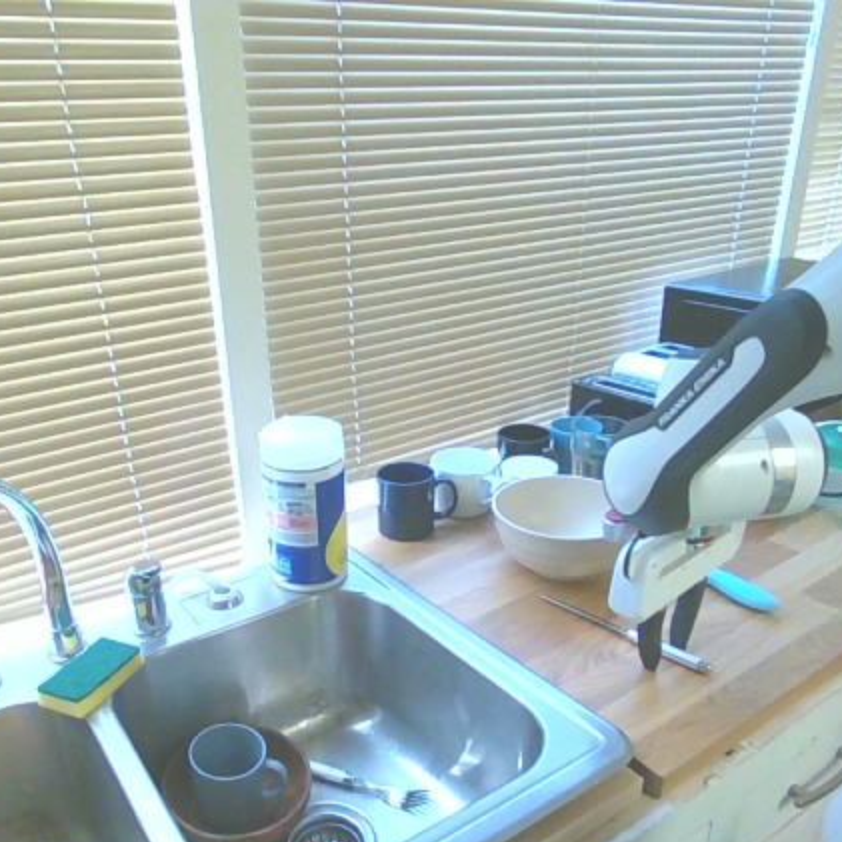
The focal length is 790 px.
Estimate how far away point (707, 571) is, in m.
0.833
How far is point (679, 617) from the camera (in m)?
0.880
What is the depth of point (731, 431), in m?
0.555
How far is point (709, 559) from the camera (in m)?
0.827
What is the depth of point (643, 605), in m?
0.762
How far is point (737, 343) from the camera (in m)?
0.537
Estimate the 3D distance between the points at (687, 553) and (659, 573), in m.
0.050
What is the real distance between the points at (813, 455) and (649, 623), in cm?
24.9
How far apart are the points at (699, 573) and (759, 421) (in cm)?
32.1
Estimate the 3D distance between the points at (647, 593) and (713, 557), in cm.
12.6
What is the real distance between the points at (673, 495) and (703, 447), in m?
0.056
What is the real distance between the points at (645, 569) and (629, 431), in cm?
16.2
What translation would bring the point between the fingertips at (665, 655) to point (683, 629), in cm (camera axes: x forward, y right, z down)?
0.8, 2.4, -2.7
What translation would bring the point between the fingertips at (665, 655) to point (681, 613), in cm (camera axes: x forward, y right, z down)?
0.4, 1.9, -4.6
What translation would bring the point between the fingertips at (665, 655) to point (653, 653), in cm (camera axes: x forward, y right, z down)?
-4.5, -3.2, -1.2
